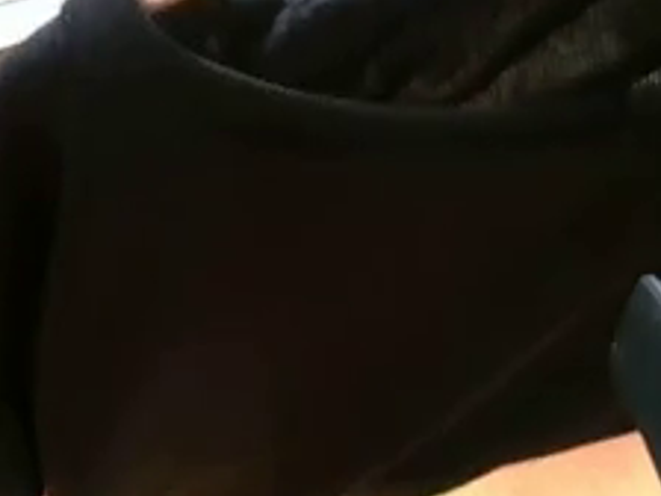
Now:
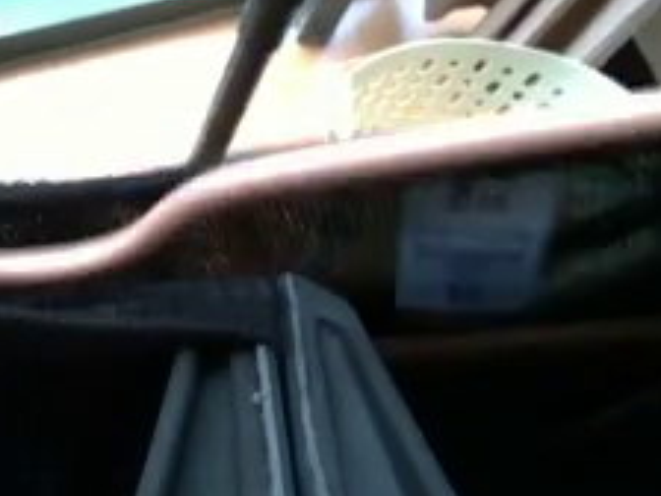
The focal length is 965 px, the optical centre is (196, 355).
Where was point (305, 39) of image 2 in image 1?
hidden
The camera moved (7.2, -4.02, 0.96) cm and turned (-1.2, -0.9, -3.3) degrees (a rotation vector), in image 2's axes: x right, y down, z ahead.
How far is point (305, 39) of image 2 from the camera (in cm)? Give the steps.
Match in image 1: hidden, so can't triangulate
Depth by eye ≈ 143.6 cm
